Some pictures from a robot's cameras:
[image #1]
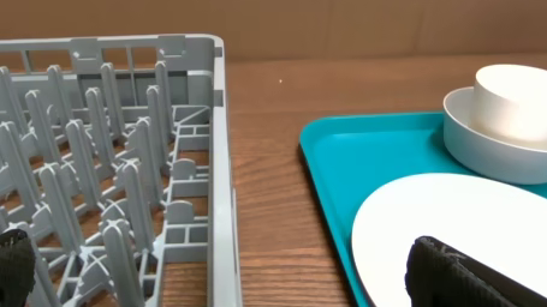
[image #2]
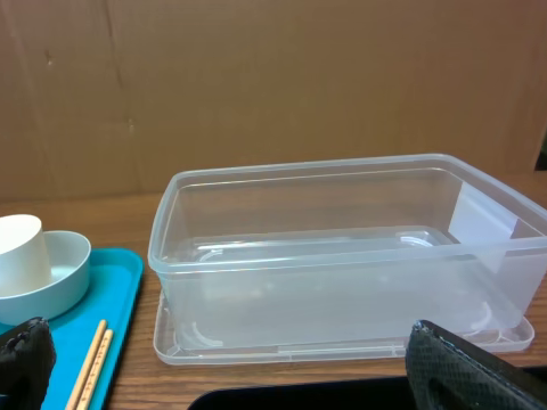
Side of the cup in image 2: left.
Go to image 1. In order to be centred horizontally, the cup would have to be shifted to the left.
